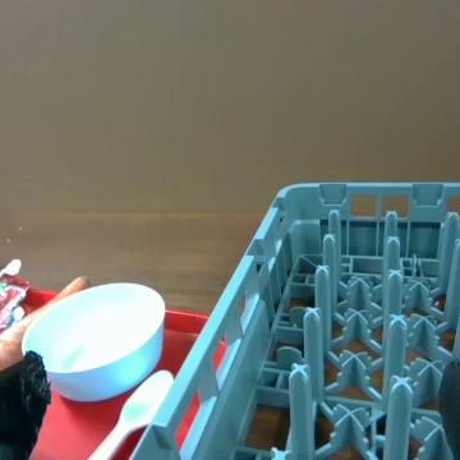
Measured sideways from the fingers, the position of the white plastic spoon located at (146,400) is eight centimetres to the left.
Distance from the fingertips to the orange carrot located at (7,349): thirty-four centimetres.
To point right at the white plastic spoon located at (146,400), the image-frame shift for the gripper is down.
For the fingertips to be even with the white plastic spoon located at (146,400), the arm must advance sixteen centimetres.
